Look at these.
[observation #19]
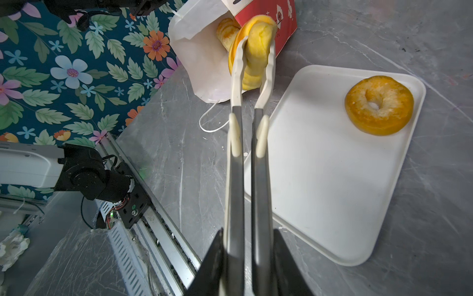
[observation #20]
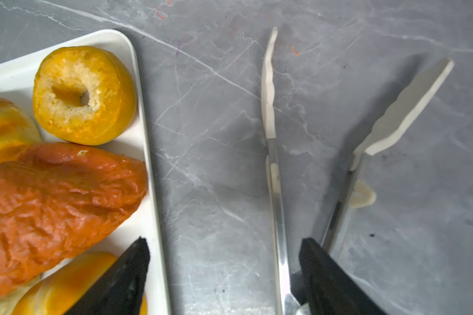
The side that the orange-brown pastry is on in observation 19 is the right.
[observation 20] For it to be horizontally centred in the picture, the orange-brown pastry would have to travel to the right.
